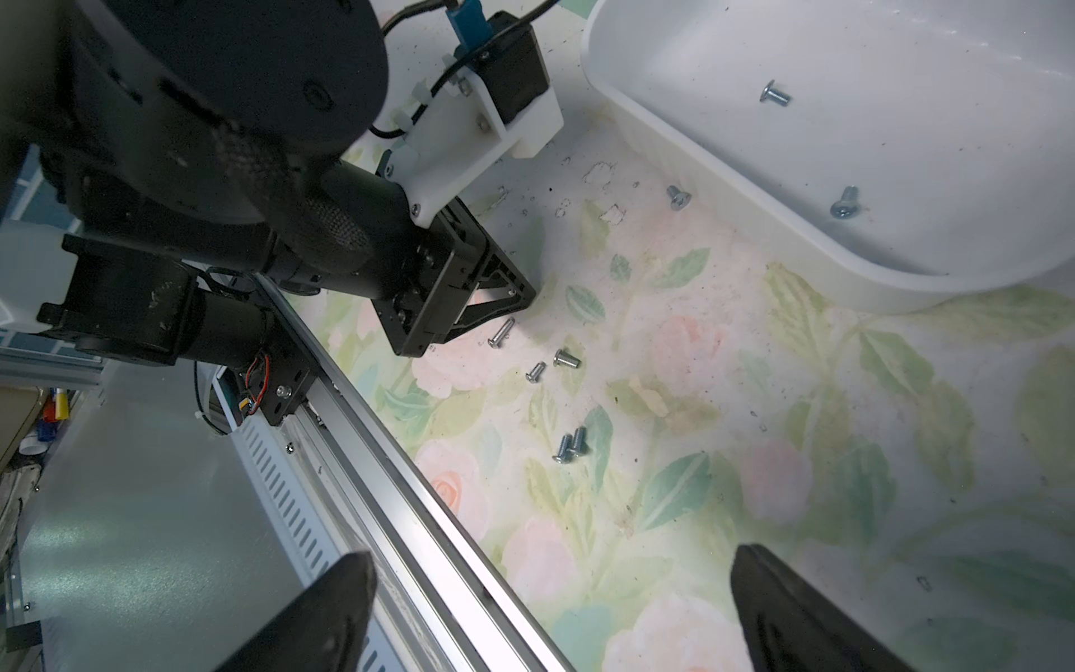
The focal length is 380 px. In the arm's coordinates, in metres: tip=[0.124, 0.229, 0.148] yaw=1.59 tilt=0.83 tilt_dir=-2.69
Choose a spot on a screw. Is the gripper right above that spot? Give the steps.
Screw: at (770, 94)
Where the gripper would land: (645, 505)
Gap right in the image ~ 0.093 m
Gap up in the image ~ 0.231 m
Image right, in the arm's axes = (cos(yaw), sin(yaw)) = (cos(1.59), sin(1.59)) = (-0.019, 1.000)
Image up, in the arm's axes = (-sin(yaw), cos(yaw)) = (-1.000, -0.019)
Move = gap right * image right + gap up * image up = 0.093 * (-0.019, 1.000) + 0.231 * (-1.000, -0.019) = (-0.233, 0.089) m
Goal = tip + move = (0.124, 0.229) + (-0.233, 0.089) = (-0.109, 0.318) m
Distance to move = sqrt((-0.233)**2 + 0.089**2) = 0.249 m
Lined up (within 0.02 m)? 0.249 >= 0.02, so no
